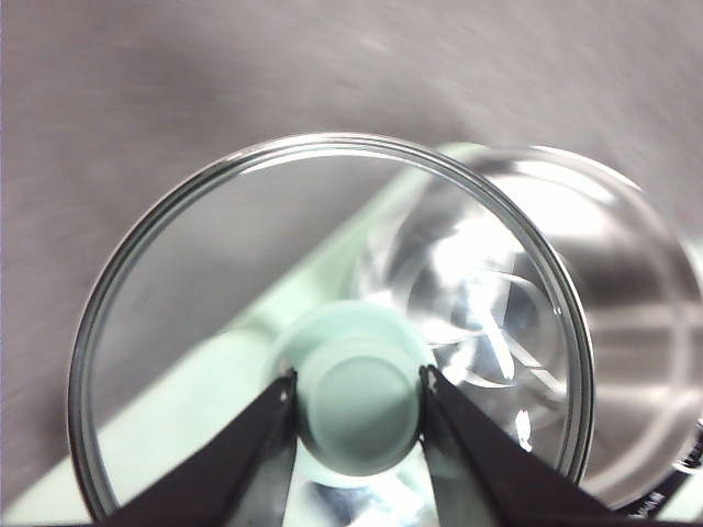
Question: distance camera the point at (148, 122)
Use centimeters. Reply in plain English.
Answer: Estimated at 34.8cm.

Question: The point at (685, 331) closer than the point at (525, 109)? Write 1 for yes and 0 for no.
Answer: 1

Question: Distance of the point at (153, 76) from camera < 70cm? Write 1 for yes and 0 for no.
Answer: 1

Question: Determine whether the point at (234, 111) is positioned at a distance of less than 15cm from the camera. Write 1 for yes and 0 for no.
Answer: 0

